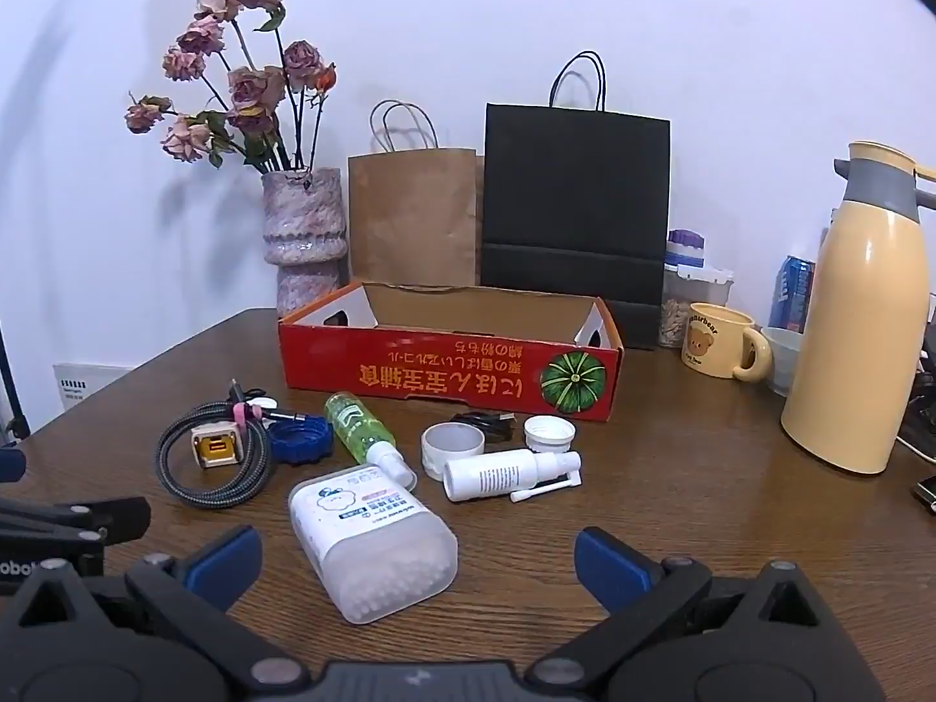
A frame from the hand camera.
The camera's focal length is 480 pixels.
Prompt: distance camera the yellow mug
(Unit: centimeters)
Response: about 52.0 centimetres

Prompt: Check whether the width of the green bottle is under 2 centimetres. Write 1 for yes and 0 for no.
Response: 0

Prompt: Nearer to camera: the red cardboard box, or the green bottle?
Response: the green bottle

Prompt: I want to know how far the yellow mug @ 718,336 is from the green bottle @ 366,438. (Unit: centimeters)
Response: about 46.5 centimetres

